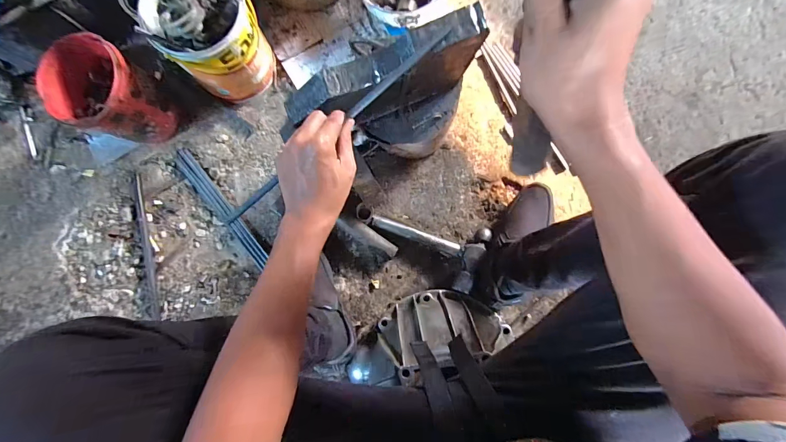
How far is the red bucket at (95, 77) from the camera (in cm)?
67.7
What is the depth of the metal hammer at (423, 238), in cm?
71.4
